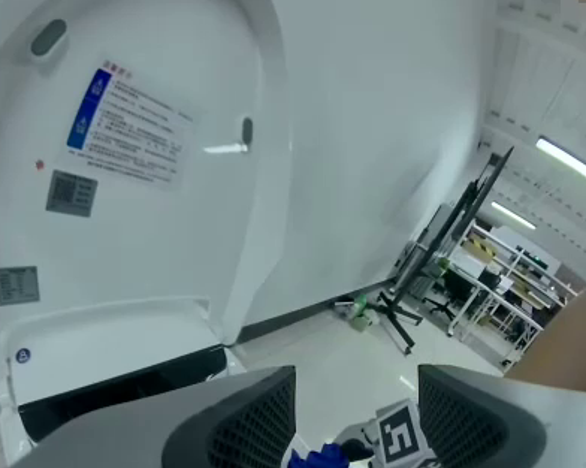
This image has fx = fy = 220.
| the surface at column 402, row 266/the surface at column 204, row 127 closer to camera | the surface at column 204, row 127 |
| nearer item, the surface at column 398, row 248 vs the surface at column 389, row 171 | the surface at column 389, row 171 |
| the surface at column 266, row 151 compared to the surface at column 193, row 124, nearer | the surface at column 193, row 124 |
| distance between the surface at column 204, row 127 and the surface at column 402, row 266 | 2697 mm |
| depth at the surface at column 438, row 290 | 2608 mm |
